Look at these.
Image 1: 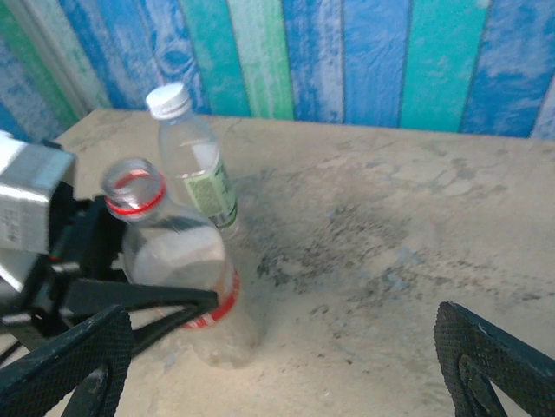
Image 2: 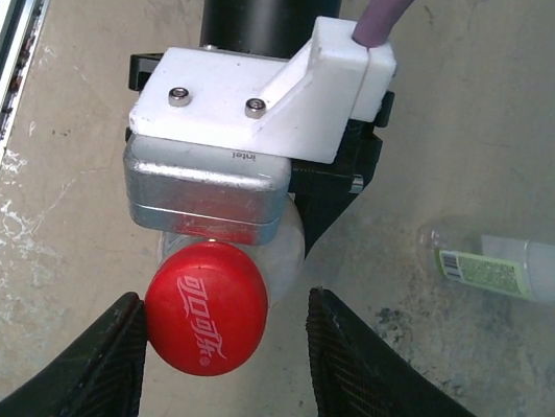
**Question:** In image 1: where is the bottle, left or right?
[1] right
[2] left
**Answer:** [2]

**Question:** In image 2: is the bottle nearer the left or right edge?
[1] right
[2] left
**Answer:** [1]

